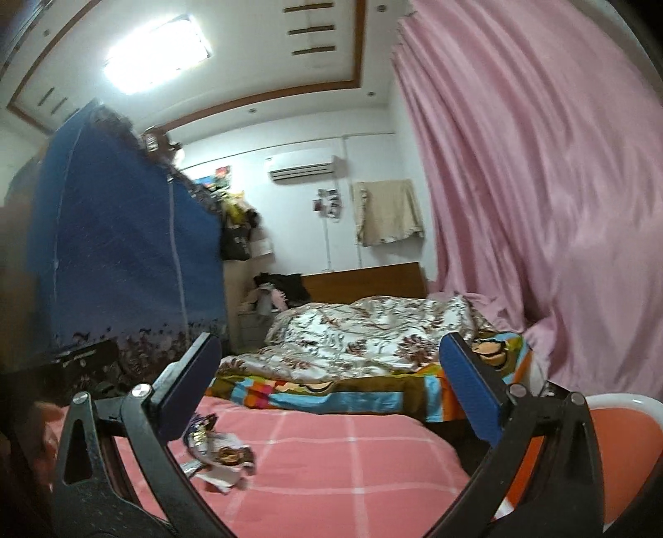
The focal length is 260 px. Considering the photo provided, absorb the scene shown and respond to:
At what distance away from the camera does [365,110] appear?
3160 mm

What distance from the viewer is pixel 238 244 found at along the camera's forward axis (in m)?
2.196

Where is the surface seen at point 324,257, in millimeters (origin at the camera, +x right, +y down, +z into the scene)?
(-26, -58, 2869)

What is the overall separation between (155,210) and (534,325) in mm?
1804

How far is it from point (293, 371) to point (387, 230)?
7.235 ft

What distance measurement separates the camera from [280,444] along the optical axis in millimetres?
260

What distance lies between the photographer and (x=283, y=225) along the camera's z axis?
294.7 cm

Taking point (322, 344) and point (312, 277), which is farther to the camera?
point (312, 277)

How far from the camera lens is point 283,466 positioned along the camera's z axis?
8.19 inches

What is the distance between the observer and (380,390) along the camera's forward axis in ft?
2.098

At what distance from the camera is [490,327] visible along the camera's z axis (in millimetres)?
946

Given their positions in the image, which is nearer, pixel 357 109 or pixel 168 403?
pixel 168 403

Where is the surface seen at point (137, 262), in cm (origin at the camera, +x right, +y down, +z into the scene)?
(-91.0, -0.3, 97.9)

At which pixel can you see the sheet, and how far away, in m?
(332, 464), 0.214 m

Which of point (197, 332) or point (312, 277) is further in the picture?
point (312, 277)

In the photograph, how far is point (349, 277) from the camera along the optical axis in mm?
2751

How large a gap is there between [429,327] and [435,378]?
1.504 ft

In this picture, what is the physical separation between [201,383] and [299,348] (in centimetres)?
116.1
